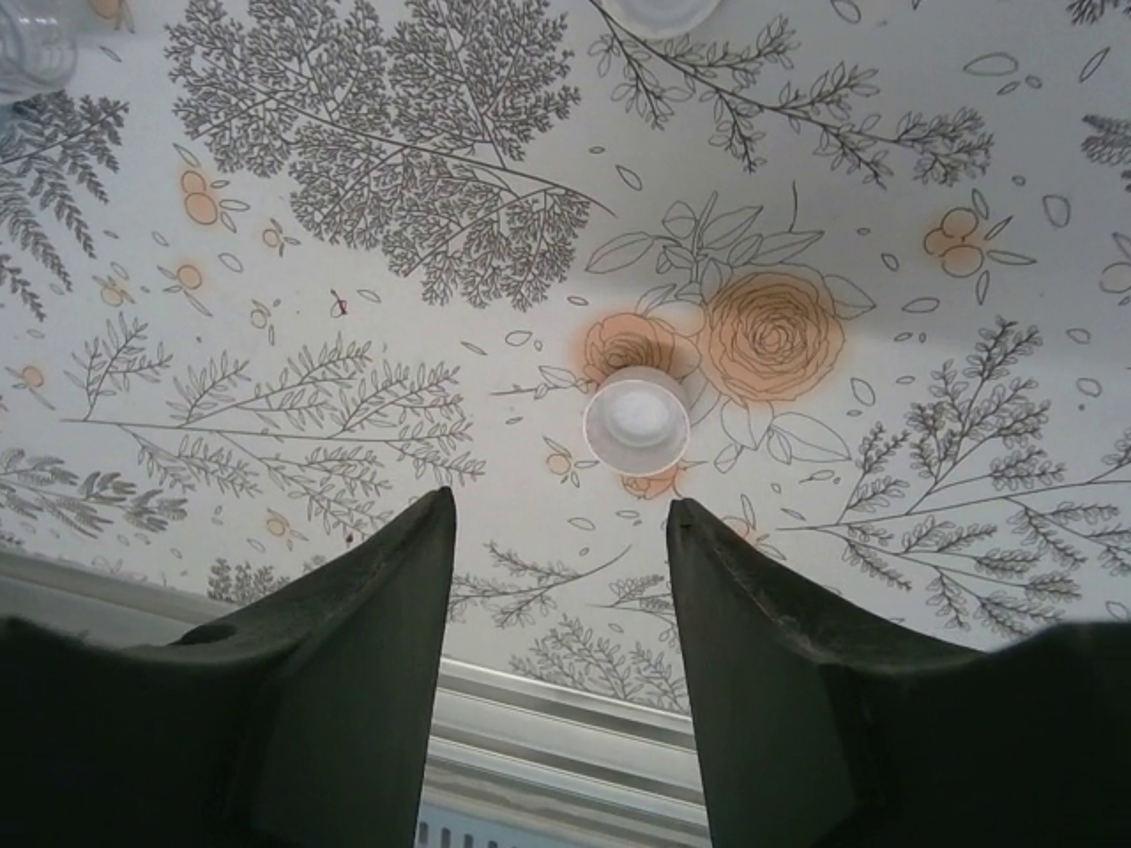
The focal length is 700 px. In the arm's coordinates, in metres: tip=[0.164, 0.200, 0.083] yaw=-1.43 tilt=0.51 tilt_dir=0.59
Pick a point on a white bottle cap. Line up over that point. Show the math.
White bottle cap: pixel (637, 421)
Going straight down, the gripper lands at: (618, 395)
Error right in the image: about 0.007 m
Error up in the image: about -0.008 m
Image right, in the arm's axes = (cos(yaw), sin(yaw)) = (cos(-1.43), sin(-1.43)) = (0.140, -0.990)
Image up, in the arm's axes = (-sin(yaw), cos(yaw)) = (0.990, 0.140)
Move = error right * image right + error up * image up = 0.007 * (0.140, -0.990) + (-0.008) * (0.990, 0.140) = (-0.007, -0.008) m
New position = tip + move = (0.164, 0.200) + (-0.007, -0.008) = (0.157, 0.192) m
Distance to move = sqrt((-0.007)^2 + (-0.008)^2) = 0.011 m
Lined up to begin with (within 0.02 m)? 0.011 < 0.02, so yes
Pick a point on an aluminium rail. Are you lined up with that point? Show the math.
Aluminium rail: pixel (566, 742)
Going straight down, the gripper lands at: (618, 395)
Error right in the image: about -0.017 m
Error up in the image: about -0.156 m
Image right, in the arm's axes = (cos(yaw), sin(yaw)) = (cos(-1.43), sin(-1.43)) = (0.140, -0.990)
Image up, in the arm's axes = (-sin(yaw), cos(yaw)) = (0.990, 0.140)
Move = error right * image right + error up * image up = -0.017 * (0.140, -0.990) + (-0.156) * (0.990, 0.140) = (-0.157, -0.005) m
New position = tip + move = (0.164, 0.200) + (-0.157, -0.005) = (0.007, 0.195) m
Distance to move = sqrt((-0.157)^2 + (-0.005)^2) = 0.157 m
Lined up (within 0.02 m)? 0.157 >= 0.02, so no
